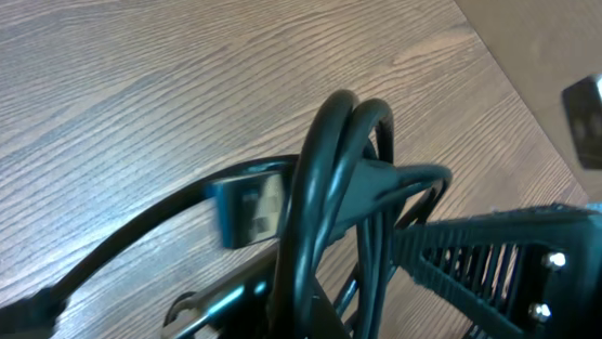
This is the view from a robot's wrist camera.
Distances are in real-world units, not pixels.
Between point (x=38, y=147) and point (x=46, y=72), the distance is eight centimetres.
The range from the camera to point (x=180, y=118) is thirty-nine centimetres.
With point (x=38, y=147) set to zero depth, point (x=290, y=152) sits at twelve centimetres.
The segment joining point (x=499, y=235) and point (x=290, y=152) has a length of thirty-one centimetres.
Point (x=391, y=80) lies at a distance from point (x=180, y=118) of about thirty-three centimetres.
